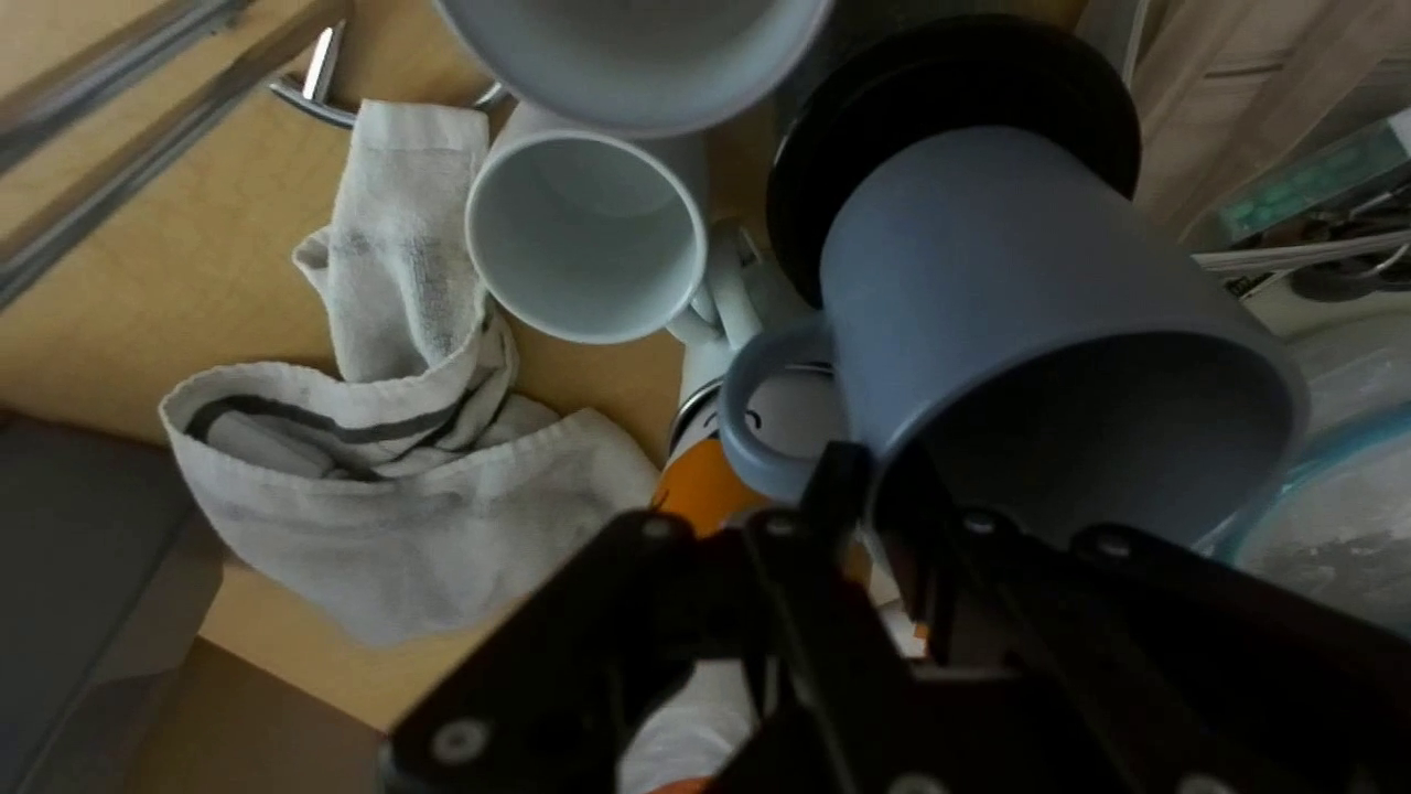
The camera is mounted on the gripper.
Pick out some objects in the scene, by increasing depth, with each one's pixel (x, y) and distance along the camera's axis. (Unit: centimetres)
1. white mug: [645, 68]; 19.8 cm
2. black round lid: [909, 87]; 21.1 cm
3. orange and white can: [798, 410]; 27.5 cm
4. white mug: [581, 234]; 31.4 cm
5. clear plastic container: [1336, 533]; 34.3 cm
6. white cloth: [410, 494]; 40.4 cm

